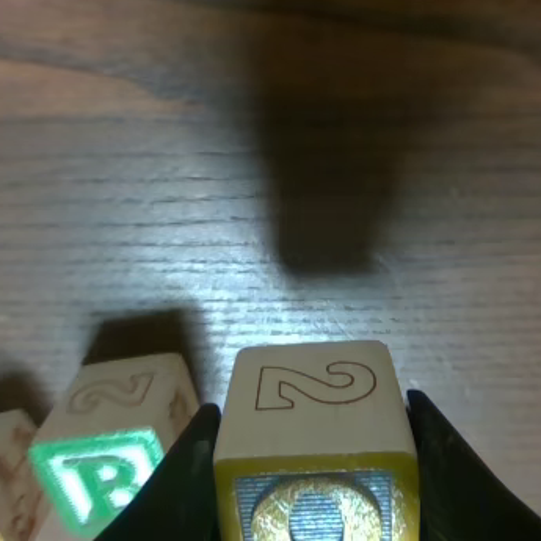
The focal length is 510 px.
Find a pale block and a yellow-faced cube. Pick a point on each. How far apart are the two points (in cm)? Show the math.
Pale block: pixel (110, 430), depth ≈ 11.4 cm
Yellow-faced cube: pixel (315, 471), depth ≈ 7.1 cm
Gap across the image ≈ 4.6 cm
Depth gap = 11.4 - 7.1 = 4.3 cm
Distance = √(gap across the image² + depth gap²) = √(4.6² + 4.3²) = 6.3 cm
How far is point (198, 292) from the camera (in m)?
0.131
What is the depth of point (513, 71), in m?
0.109
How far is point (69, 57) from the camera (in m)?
0.109
